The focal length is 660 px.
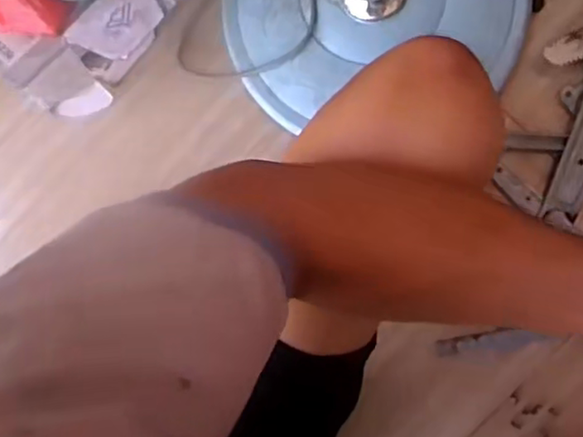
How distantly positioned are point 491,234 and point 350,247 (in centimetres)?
6.7

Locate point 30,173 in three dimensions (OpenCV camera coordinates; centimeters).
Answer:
(-35.5, -6.1, 93.5)

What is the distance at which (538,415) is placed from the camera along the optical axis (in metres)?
0.78

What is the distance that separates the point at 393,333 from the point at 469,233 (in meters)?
0.53

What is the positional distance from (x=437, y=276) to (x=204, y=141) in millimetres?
612

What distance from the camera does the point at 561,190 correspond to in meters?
0.77

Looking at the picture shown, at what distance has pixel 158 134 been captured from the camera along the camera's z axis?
895 mm

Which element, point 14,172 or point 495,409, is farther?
point 14,172

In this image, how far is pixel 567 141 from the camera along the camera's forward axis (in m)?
0.77

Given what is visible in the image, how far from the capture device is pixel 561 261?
299 mm

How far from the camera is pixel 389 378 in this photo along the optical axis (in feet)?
2.70

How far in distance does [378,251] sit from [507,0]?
1.927ft

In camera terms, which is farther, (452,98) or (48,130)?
(48,130)

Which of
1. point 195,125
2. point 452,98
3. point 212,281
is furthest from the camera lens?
point 195,125

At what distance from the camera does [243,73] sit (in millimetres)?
848

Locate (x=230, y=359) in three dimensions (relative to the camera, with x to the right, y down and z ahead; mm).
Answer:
(-22, 52, 243)

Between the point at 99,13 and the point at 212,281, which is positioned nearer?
the point at 212,281

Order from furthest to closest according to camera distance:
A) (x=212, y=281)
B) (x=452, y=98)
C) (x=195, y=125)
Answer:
(x=195, y=125) → (x=452, y=98) → (x=212, y=281)

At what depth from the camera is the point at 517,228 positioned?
30.1 centimetres

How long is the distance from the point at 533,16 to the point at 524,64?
0.06 meters

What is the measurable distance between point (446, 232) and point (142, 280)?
0.14 metres

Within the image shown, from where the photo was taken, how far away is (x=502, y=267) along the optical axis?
1.011 ft

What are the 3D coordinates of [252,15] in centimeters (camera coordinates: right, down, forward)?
(-4.6, -25.2, 82.5)
